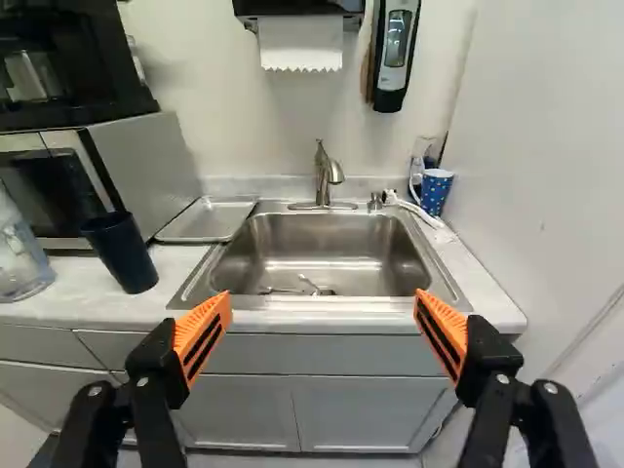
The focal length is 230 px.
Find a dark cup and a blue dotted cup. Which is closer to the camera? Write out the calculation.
Dark cup: pixel (121, 255), depth ≈ 45.6 cm
Blue dotted cup: pixel (437, 192), depth ≈ 74.3 cm
Depths: 45.6 < 74.3
Answer: dark cup
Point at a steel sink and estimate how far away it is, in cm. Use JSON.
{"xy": [332, 259], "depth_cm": 90.2}
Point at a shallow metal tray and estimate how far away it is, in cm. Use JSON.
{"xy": [206, 219], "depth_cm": 79.6}
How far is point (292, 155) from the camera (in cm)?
88.1
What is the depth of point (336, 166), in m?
0.625
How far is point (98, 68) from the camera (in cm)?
52.1
